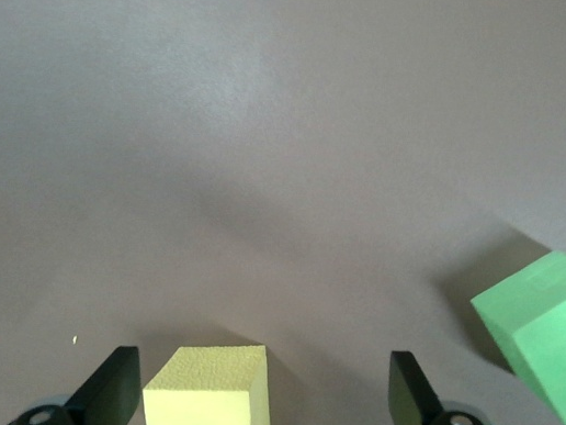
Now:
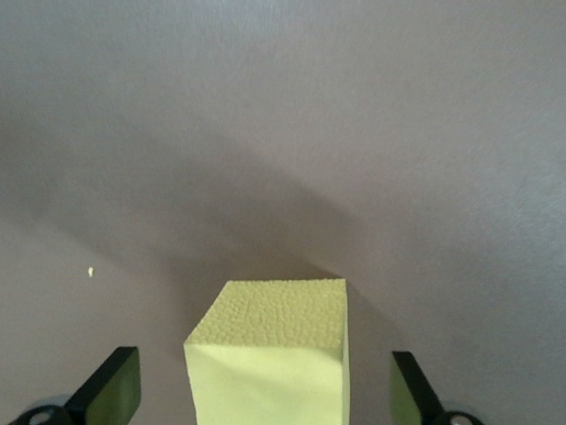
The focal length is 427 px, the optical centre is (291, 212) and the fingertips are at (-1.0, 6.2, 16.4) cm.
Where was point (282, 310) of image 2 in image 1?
[215, 367]
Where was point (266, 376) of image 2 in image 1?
[199, 412]
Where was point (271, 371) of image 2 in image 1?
[203, 409]
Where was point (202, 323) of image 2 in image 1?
[157, 376]
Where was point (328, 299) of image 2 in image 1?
[249, 359]
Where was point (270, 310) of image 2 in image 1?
[207, 367]
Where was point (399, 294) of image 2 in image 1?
[304, 357]
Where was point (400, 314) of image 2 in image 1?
[306, 373]
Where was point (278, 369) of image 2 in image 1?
[207, 408]
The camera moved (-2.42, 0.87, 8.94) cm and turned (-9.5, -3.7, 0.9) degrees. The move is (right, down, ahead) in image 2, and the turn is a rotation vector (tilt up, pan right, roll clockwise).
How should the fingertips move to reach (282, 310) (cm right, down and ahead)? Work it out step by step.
Same point in image 1: (215, 367)
Lens distortion: small
Without the rotation = (215, 367) rotated by (9.5, 3.7, -0.9) degrees = (248, 291)
Shift in x = 248 - 282 = -34 px
Pixels from centre = 248 - 291 = -43 px
Depth = (focal length * move right - pixels from centre * move ahead) / shift = (427 * (-2.42) - (-43) * 8.94) / (-34) = (-1033.34 - (-384.42)) / (-34) = -648.92 / (-34) = 19.1 cm
Right of the camera = (x - centre x) * depth / focal length = (282 - 291) * 19.1 / 427 = -0.4 cm
Down from the camera = (y - centre y) * depth / focal length = (310 - 212) * 19.1 / 427 = 4.4 cm
From the fingertips = (right, down, depth) - fingertips = (-0.4, 4.4, 19.1) - (-1.0, 6.2, 16.4) = (0.6, -1.8, 2.7) cm
Would closing now pinch that exact spot? no
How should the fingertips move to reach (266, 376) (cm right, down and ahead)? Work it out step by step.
Same point in image 1: (199, 412)
Lens distortion: small
Without the rotation = (199, 412) rotated by (9.5, 3.7, -0.9) degrees = (235, 331)
Shift in y = 331 - 376 = -45 px
Pixels from centre = 331 - 212 = 119 px
Depth = (focal length * move down - pixels from centre * move ahead) / shift = (427 * 0.87 - 119 * 8.94) / (-45) = (371.49 - 1063.86) / (-45) = -692.37 / (-45) = 15.4 cm
Right of the camera = (x - centre x) * depth / focal length = (266 - 291) * 15.4 / 427 = -0.9 cm
Down from the camera = (y - centre y) * depth / focal length = (376 - 212) * 15.4 / 427 = 5.9 cm
From the fingertips = (right, down, depth) - fingertips = (-0.9, 5.9, 15.4) - (-1.0, 6.2, 16.4) = (0.1, -0.3, -1.0) cm
Would closing now pinch that exact spot? yes
